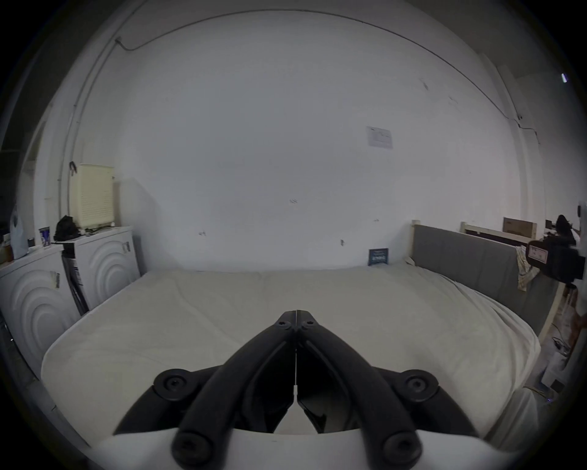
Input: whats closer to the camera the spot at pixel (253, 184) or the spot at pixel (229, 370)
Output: The spot at pixel (229, 370).
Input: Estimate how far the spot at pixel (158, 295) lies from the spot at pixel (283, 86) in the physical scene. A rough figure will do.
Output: 1.55 metres.
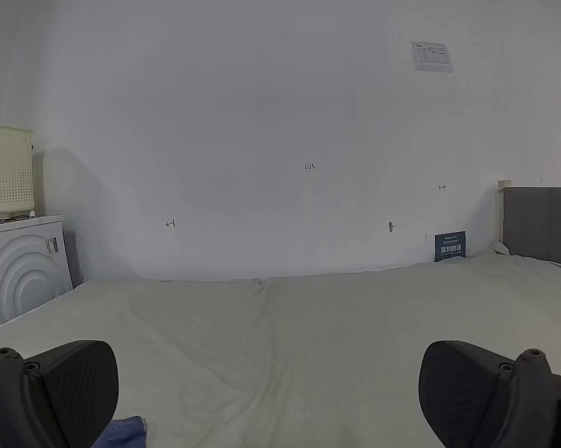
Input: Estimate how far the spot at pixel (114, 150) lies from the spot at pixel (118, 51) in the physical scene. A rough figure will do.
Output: 0.57 metres.
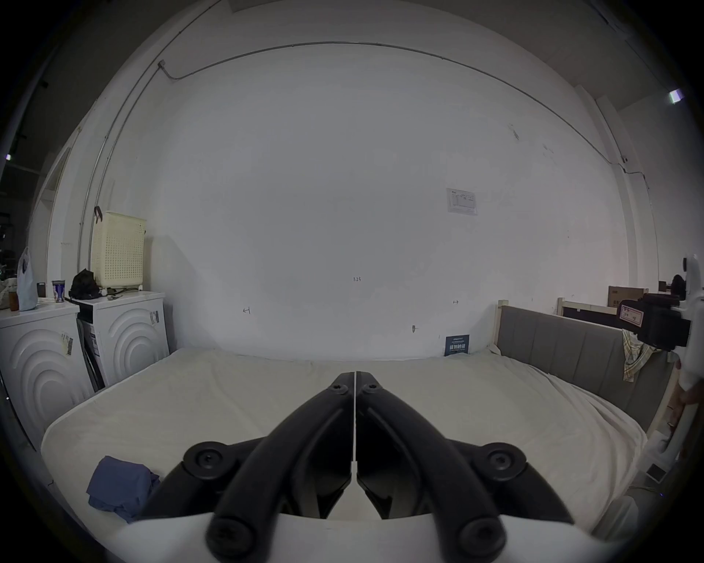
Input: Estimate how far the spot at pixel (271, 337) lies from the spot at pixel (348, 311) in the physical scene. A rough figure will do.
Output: 0.47 metres.
